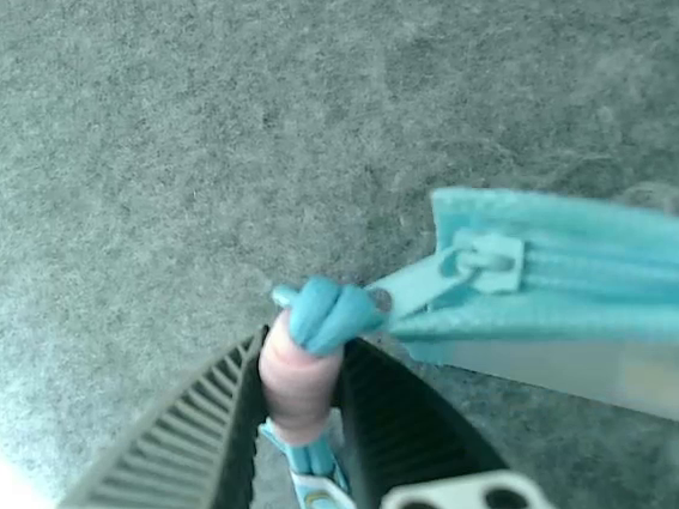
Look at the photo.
Which sits further from the lens, the slider located at 482,261 or the point at 278,473?
point at 278,473
Estimate the distance from the camera to the point at 163,449. [centimetres]
8.5
Could you estimate how far the point at 104,147 is from the camera in centimetres?
23.2
Are the camera and the point at 569,238 more than 14 centimetres apart? Yes or no?
no
Does the camera see the point at 179,399 at a greater distance than the point at 373,86? Yes or no?
no
Depth estimate for the point at 82,259, please. [centimetres]
22.0
dist the slider located at 482,261 to the point at 278,473 in centimetres?
12.2
